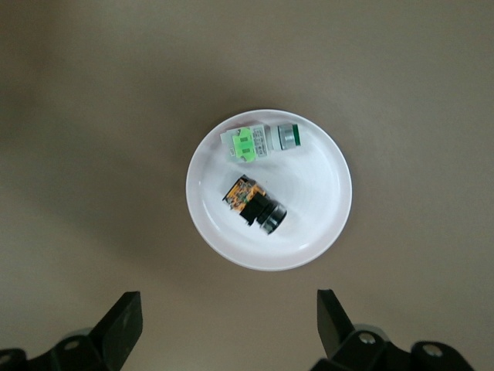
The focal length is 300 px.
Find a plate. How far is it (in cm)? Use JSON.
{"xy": [306, 177], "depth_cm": 33.4}
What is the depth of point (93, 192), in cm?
38.5
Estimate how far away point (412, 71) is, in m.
0.30
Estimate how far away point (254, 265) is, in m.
0.36
